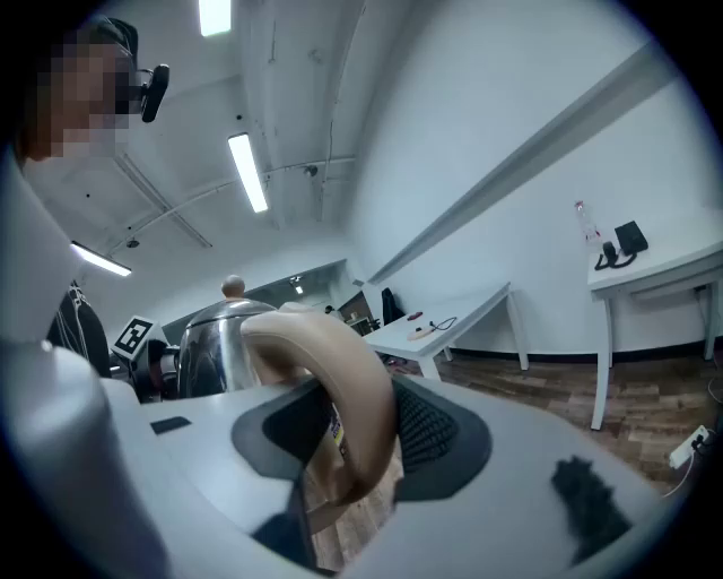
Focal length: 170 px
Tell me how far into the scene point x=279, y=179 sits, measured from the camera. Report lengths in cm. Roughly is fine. I'd say 219 centimeters.
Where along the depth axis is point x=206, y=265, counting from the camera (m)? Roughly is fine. The depth is 2.84 meters.
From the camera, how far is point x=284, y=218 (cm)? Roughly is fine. Close to 323 centimeters.
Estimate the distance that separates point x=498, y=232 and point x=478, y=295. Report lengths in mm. 528 millimeters
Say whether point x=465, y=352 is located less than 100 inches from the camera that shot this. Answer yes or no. Yes.
